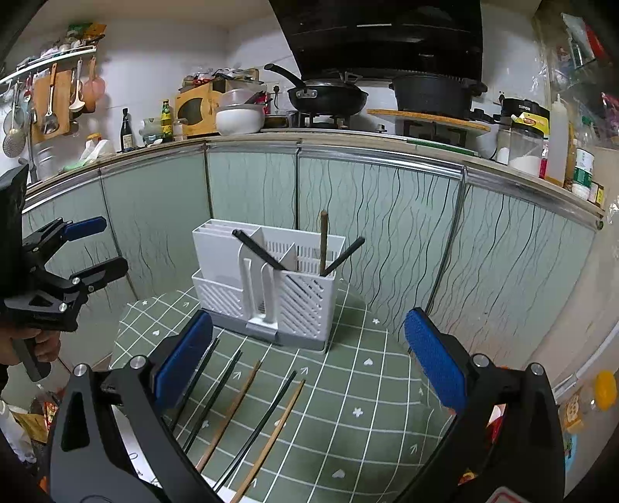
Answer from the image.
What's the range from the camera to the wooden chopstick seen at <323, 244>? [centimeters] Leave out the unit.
27.2
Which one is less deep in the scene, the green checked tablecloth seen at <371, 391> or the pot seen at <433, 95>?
green checked tablecloth
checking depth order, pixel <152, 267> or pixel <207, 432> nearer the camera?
pixel <207, 432>
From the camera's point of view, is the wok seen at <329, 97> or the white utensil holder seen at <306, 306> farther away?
wok
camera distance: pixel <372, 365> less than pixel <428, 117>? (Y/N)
Y
